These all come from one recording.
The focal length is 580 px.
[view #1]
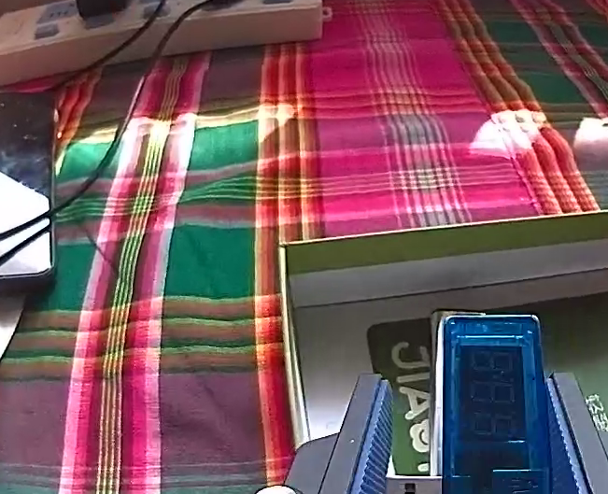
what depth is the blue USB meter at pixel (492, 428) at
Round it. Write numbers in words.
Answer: Eleven centimetres.
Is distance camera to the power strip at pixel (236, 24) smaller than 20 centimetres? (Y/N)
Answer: N.
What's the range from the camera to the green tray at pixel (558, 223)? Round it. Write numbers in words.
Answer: Twenty centimetres.
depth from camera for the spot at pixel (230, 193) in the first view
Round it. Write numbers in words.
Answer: Twenty-six centimetres.
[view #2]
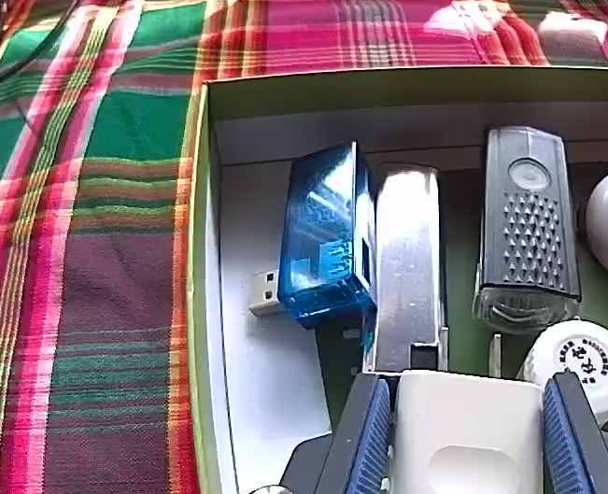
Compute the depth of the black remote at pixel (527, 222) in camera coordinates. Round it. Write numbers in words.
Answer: Fifteen centimetres.
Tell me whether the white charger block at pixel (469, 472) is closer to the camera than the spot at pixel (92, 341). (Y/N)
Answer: Y.
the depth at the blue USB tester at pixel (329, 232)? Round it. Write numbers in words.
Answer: Fifteen centimetres.
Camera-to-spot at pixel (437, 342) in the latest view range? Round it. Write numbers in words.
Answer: Fourteen centimetres.
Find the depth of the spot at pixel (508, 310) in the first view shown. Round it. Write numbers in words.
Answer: Twenty-one centimetres.
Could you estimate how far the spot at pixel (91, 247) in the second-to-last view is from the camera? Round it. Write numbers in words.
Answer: Twenty-five centimetres.
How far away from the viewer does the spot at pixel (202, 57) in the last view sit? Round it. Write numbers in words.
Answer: Twenty-four centimetres.
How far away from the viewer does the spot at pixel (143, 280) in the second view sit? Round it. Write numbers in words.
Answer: Seventeen centimetres.
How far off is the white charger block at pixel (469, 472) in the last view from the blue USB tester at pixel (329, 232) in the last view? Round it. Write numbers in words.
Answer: Seven centimetres.
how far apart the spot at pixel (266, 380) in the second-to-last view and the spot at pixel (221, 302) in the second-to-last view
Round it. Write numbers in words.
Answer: Four centimetres.
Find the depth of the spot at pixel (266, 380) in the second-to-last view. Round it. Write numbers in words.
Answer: Twenty centimetres.
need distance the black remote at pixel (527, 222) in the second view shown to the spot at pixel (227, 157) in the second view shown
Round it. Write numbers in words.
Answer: Ten centimetres.
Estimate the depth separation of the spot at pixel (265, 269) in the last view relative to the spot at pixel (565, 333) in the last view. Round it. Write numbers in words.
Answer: Four centimetres.
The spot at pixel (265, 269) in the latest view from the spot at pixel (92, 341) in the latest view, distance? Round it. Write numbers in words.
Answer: Six centimetres.
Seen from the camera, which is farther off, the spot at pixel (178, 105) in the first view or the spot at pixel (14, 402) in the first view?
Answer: The spot at pixel (178, 105) in the first view.
